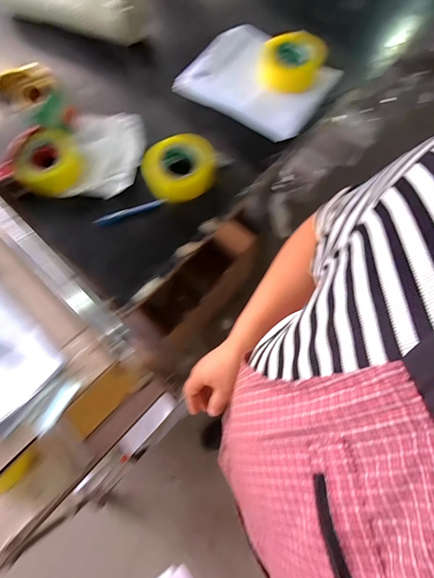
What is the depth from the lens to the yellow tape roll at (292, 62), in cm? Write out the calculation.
Edge pixels: (258, 62), (325, 62)
True size across the view ≈ 15.5 cm
Size in pixels = 325 − 258 = 67 px
Focal length ≈ 300 px
Depth = focal length × true size / size in pixels = 300 × 15.5 / 67 = 69.4 cm
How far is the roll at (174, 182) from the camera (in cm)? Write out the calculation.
Edge pixels: (140, 168), (217, 168)
True size across the view ≈ 15.9 cm
Size in pixels = 217 − 140 = 77 px
Depth = focal length × true size / size in pixels = 300 × 15.9 / 77 = 61.9 cm
